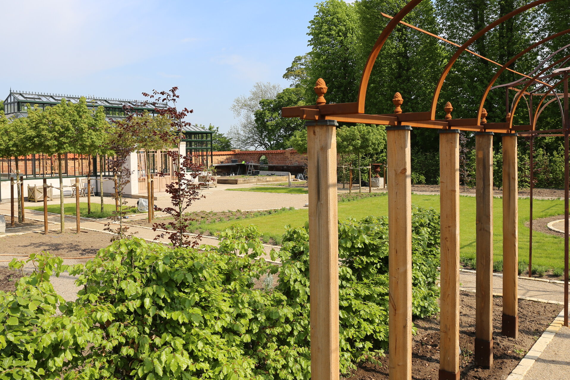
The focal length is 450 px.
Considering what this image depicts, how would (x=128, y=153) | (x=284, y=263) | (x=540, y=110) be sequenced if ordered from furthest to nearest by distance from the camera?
1. (x=128, y=153)
2. (x=540, y=110)
3. (x=284, y=263)

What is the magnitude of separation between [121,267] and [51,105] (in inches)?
1103

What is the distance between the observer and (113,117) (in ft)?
89.2

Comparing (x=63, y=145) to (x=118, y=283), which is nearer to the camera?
(x=118, y=283)

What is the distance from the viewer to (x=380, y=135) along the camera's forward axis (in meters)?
23.8

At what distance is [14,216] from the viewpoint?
1585 centimetres

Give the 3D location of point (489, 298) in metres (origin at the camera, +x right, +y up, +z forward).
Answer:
(2.05, -1.08, 4.53)

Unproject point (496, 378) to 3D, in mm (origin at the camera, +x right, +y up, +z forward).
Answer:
(2009, -1783, 4334)

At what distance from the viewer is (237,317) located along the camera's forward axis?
353 cm

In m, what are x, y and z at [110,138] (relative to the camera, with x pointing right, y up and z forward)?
(-5.41, 1.63, 14.25)

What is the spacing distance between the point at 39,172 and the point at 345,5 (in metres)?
23.9

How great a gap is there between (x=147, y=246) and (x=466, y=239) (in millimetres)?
8612

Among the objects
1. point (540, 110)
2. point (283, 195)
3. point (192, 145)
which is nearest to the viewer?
point (540, 110)

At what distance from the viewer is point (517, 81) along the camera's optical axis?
6.44 meters

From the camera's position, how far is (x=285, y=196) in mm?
21581

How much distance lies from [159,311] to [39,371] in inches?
29.7

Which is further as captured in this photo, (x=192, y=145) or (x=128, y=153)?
(x=192, y=145)

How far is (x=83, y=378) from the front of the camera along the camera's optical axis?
2731 mm

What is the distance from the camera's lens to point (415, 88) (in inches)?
1076

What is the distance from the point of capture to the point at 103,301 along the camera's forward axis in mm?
3077

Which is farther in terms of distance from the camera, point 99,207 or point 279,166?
point 279,166

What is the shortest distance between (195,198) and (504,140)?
13.9 feet

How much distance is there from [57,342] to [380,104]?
26654mm
